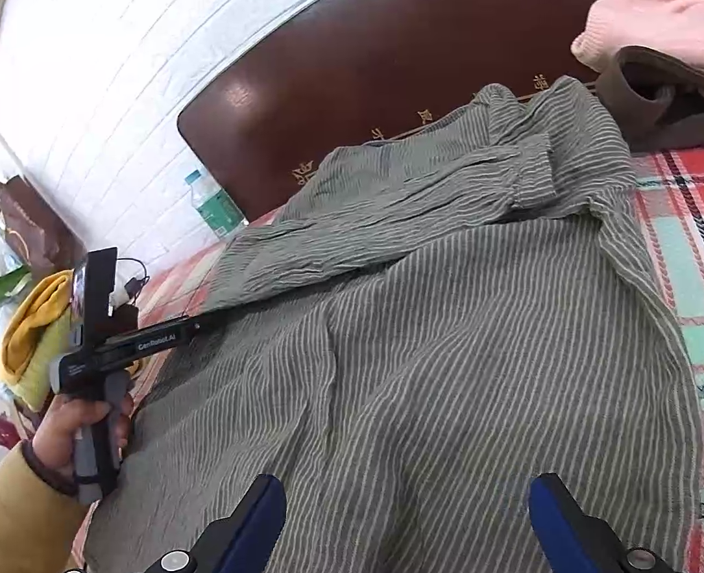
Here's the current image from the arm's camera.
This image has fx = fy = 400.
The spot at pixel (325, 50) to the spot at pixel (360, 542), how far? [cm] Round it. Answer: 53
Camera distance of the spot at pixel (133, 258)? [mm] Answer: 975
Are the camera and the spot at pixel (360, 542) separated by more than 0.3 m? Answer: No
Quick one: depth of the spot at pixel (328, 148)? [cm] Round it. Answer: 57
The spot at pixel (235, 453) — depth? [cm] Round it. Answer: 23
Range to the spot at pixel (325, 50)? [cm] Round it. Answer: 46
